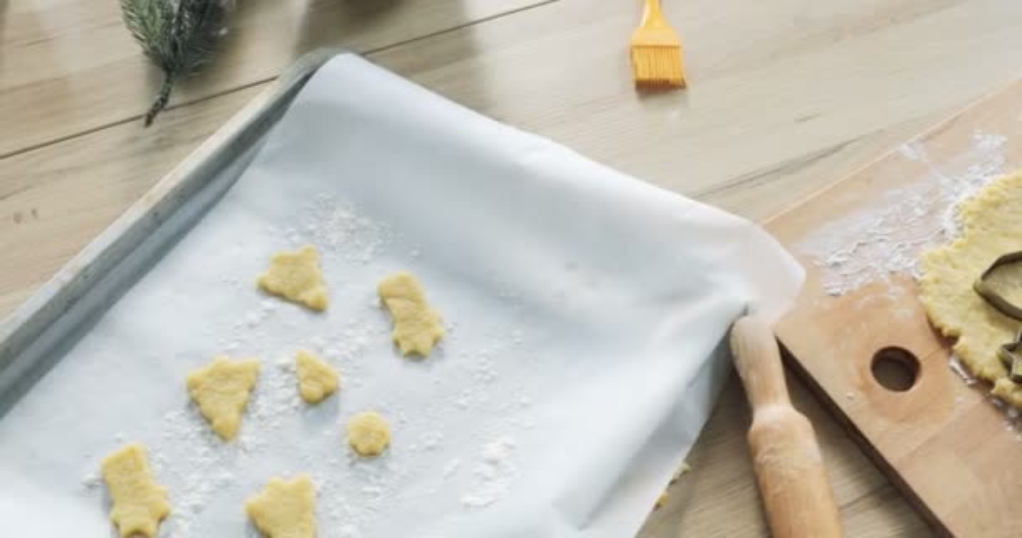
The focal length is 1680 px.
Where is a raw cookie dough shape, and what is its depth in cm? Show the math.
Location: (224, 392)
Edge pixels: (217, 434), (231, 360)
Span in pixels = √((231 - 217)² + (434 - 360)²) = 75 px
True span ≈ 5.2 cm
Depth = focal length × true span / span in pixels = 1680 × 5.2 / 75 = 116.5 cm
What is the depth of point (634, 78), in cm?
132.6
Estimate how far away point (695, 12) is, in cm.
136.8
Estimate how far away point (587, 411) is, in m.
1.15
